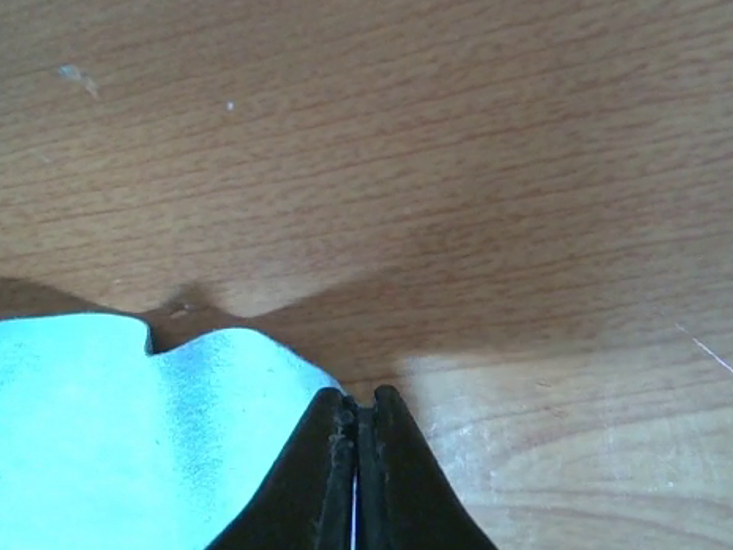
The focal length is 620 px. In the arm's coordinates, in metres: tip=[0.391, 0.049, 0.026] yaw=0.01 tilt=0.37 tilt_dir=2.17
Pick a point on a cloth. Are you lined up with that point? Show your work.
Cloth: pixel (52, 451)
Going straight down, the gripper lands at: (377, 365)
Gap right in the picture ~ -0.066 m
Gap up in the picture ~ -0.023 m
Picture right, in the arm's axes = (cos(yaw), sin(yaw)) = (cos(0.01), sin(0.01)) = (1.000, 0.010)
Picture up, in the arm's axes = (-sin(yaw), cos(yaw)) = (-0.010, 1.000)
Move = gap right * picture right + gap up * picture up = -0.066 * (1.000, 0.010) + (-0.023) * (-0.010, 1.000) = (-0.066, -0.024) m
Goal = tip + move = (0.391, 0.049) + (-0.066, -0.024) = (0.325, 0.025) m
Distance to move = sqrt((-0.066)**2 + (-0.024)**2) = 0.070 m
Lined up (within 0.02 m)? 0.070 >= 0.02, so no
